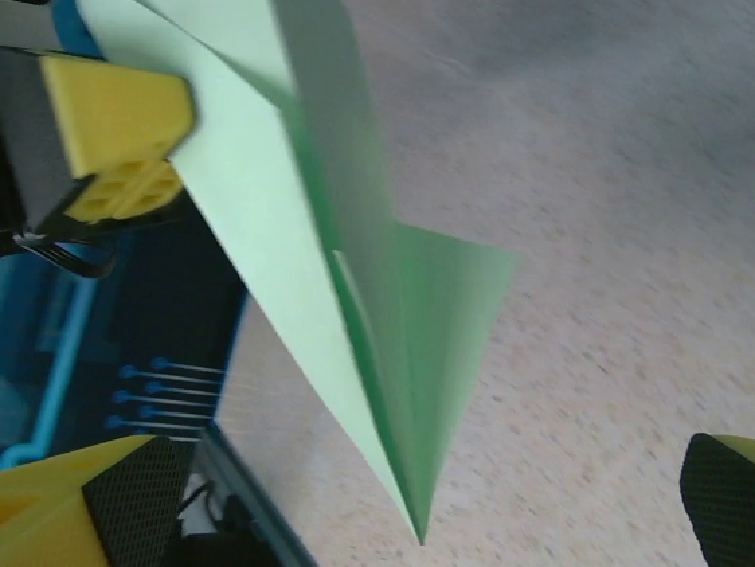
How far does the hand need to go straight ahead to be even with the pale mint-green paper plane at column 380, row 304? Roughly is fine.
3 in

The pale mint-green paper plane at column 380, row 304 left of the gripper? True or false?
true

